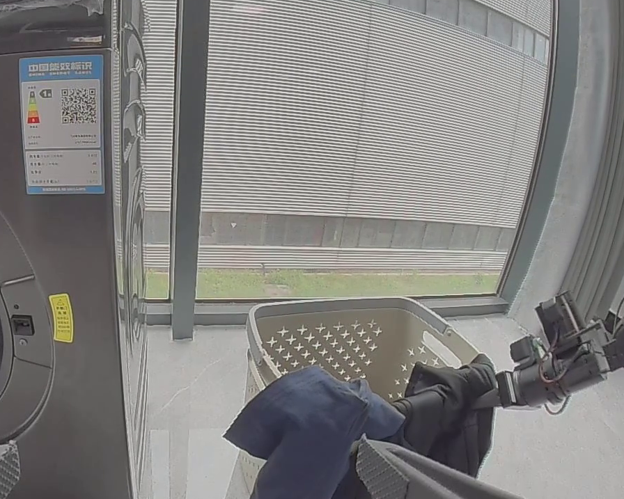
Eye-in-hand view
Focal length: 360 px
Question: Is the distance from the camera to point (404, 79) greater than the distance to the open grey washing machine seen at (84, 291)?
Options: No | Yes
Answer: Yes

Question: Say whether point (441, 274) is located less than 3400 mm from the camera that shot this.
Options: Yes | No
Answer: Yes

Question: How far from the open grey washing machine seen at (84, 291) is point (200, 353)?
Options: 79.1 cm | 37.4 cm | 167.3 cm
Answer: 79.1 cm

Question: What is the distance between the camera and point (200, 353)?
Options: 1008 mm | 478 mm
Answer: 1008 mm

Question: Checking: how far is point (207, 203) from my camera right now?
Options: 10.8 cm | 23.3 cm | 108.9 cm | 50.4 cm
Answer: 108.9 cm

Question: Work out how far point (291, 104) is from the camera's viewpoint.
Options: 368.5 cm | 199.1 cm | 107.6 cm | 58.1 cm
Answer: 107.6 cm

